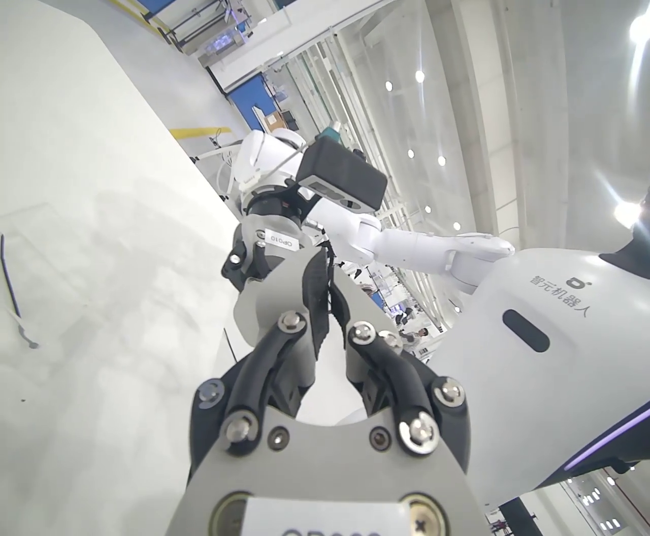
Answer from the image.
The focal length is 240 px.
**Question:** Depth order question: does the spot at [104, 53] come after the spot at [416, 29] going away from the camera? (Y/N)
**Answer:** N.

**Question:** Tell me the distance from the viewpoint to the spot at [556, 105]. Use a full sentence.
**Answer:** From the viewpoint of this photo, the spot at [556, 105] is 2.78m away.

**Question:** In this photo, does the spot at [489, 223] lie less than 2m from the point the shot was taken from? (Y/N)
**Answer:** N.

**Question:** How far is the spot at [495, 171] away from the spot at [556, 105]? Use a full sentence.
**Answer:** The spot at [556, 105] lies at a distance from the spot at [495, 171] of about 1.30m.

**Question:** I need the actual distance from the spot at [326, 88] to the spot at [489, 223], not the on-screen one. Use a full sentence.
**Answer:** The spot at [489, 223] lies at a distance from the spot at [326, 88] of about 4.48m.

